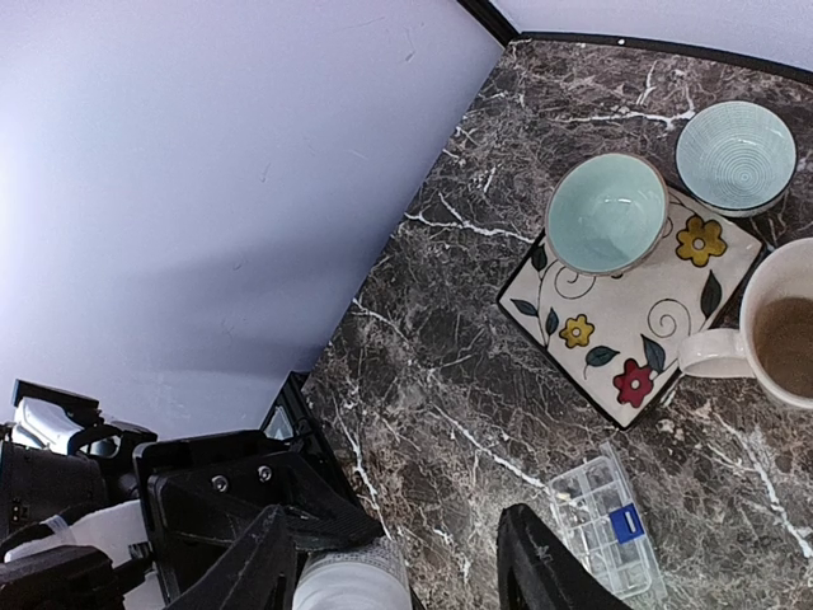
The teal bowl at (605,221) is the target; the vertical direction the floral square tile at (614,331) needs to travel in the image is up.
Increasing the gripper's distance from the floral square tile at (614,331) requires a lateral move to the left.
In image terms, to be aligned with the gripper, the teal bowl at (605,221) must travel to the left.
